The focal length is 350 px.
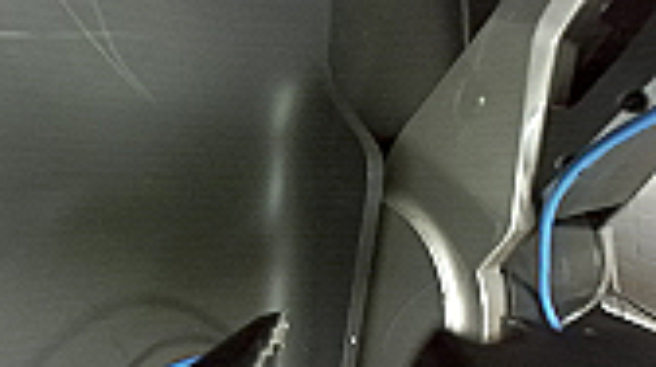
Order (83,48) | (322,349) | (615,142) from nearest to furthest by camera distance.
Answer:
1. (615,142)
2. (83,48)
3. (322,349)

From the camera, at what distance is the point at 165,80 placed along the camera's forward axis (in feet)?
0.498

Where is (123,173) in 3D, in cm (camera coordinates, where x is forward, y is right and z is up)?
(14.6, -8.4, 0.8)

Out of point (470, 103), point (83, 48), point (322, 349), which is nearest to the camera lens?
point (83, 48)

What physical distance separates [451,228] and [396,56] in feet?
0.553

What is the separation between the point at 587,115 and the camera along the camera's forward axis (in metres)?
0.133

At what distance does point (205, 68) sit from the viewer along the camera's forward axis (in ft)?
0.527

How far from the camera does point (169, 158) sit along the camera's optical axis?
156mm

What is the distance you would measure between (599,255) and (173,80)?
0.268 m

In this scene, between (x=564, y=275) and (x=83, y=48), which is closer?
(x=83, y=48)

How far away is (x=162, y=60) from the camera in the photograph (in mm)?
150

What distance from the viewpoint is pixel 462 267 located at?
0.499 feet

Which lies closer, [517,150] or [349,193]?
[517,150]

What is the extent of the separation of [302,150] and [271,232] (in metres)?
0.046

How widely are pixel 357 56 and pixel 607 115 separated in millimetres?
161

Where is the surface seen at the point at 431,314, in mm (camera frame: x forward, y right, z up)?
(160, 50, -56)

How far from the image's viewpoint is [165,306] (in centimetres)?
16.2

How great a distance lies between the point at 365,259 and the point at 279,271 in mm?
47

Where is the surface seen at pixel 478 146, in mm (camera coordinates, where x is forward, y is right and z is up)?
(151, 67, 20)

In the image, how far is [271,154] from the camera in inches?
7.11

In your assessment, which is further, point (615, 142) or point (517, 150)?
point (517, 150)

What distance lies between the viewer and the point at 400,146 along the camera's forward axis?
179 mm

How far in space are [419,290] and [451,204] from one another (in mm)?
43
